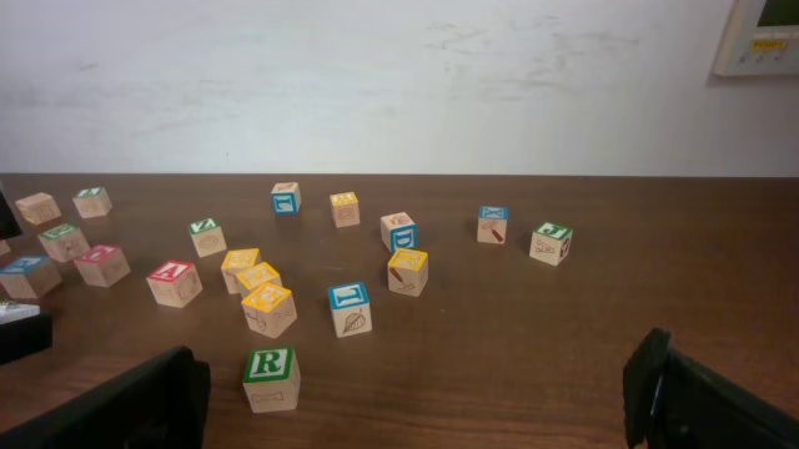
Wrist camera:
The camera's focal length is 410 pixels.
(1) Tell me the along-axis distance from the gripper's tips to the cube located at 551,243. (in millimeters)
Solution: roughly 296 mm
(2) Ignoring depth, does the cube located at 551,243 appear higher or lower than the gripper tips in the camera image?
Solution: higher
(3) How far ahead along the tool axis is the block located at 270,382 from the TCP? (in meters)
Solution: roughly 0.126 m
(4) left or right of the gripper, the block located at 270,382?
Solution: left
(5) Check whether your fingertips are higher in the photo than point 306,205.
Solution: no
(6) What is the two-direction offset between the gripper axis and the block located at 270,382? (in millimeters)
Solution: left: 84 mm, then down: 135 mm
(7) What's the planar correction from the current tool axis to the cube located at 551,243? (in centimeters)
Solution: right: 15.6 cm, then down: 12.0 cm
